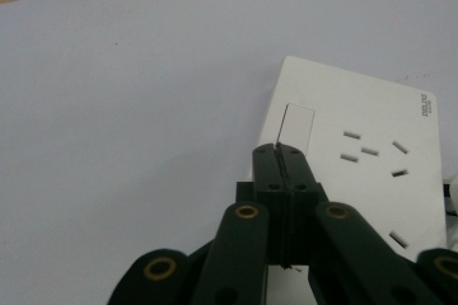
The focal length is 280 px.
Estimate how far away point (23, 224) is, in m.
0.127
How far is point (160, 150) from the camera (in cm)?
14.9
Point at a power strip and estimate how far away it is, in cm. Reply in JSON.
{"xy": [358, 120], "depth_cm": 13.6}
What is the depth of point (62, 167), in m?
0.142
